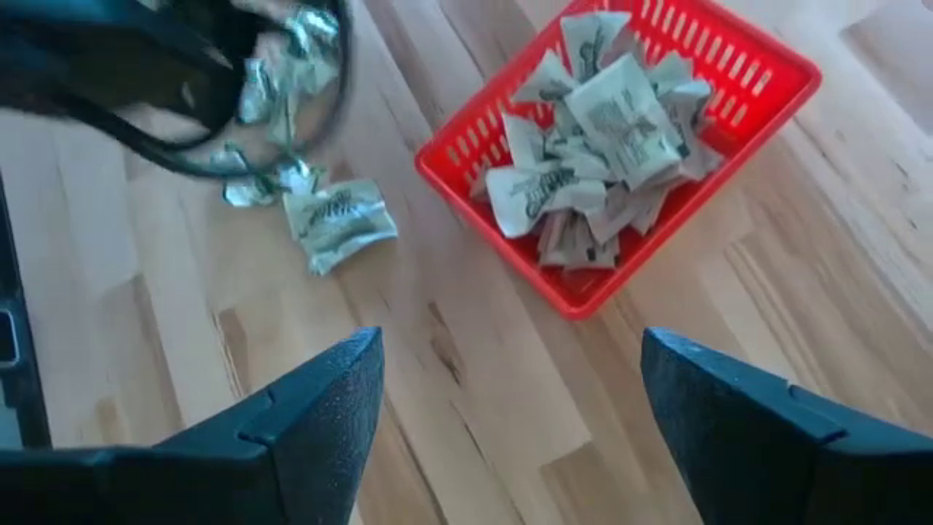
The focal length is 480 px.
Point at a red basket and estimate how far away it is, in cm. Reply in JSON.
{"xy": [763, 79], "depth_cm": 22.1}
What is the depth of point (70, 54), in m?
0.137
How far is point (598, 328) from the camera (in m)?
0.256
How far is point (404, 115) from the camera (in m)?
0.308
